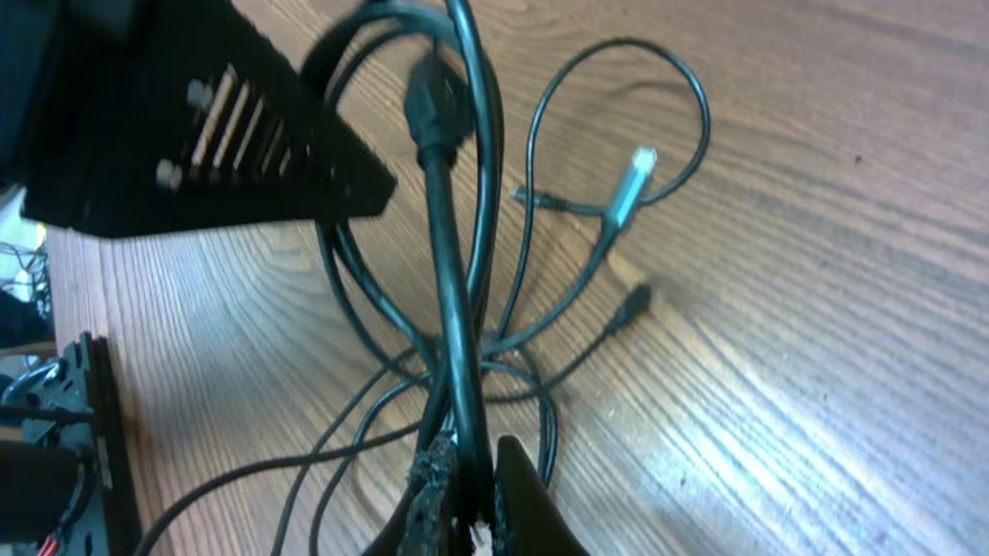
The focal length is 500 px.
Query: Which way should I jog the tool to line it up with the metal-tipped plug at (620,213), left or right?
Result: right
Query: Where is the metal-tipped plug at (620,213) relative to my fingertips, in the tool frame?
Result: Right by 78 millimetres, then down by 22 millimetres, then forward by 224 millimetres
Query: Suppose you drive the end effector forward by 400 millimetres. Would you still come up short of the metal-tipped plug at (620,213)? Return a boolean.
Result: False
